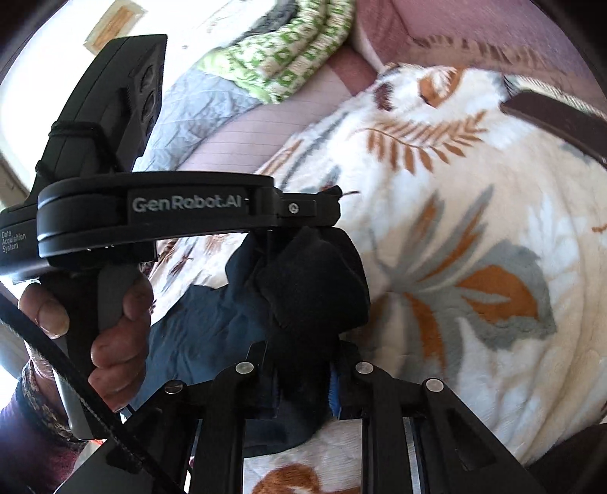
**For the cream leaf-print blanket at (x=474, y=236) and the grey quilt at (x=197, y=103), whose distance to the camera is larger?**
the grey quilt

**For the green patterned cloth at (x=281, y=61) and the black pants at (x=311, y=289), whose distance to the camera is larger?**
the green patterned cloth

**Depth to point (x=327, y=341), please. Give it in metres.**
0.101 m

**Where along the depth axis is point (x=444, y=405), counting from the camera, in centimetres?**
5.5 cm

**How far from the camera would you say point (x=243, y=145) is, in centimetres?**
59.7 cm

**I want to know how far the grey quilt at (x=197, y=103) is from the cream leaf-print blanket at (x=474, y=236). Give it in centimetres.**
71.6 cm

